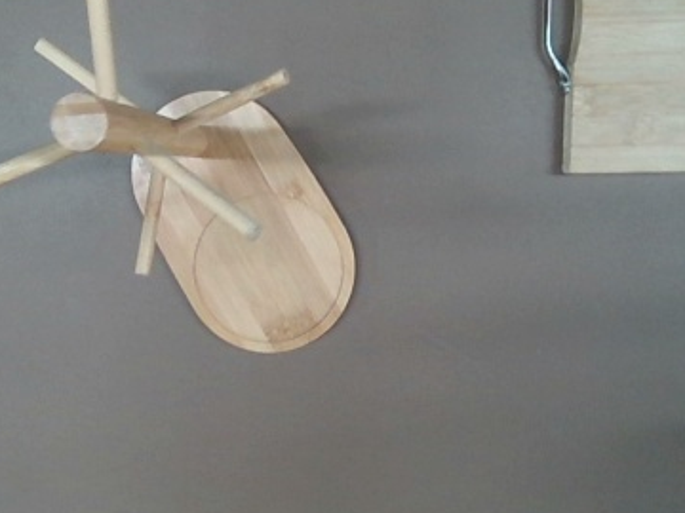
How far away from the viewer does the spot at x=88, y=249 sit in inches? Number only.
Answer:
23.1
Is the gap between the camera and the spot at x=413, y=223 smaller than 42 inches? Write 1 for yes and 0 for no.
Answer:
1
depth of the spot at x=261, y=308
Report lengths in inches. Number only.
Answer:
23.2
What's the depth of the spot at x=61, y=192 in this frame in inches? Number only.
Answer:
22.9
is the spot at x=271, y=132 closer than 10 inches to the camera
Write 1 for yes and 0 for no.
Answer:
0
Guess how far the spot at x=684, y=75 is from the lens. Report lengths in inches. Number only.
Answer:
22.6
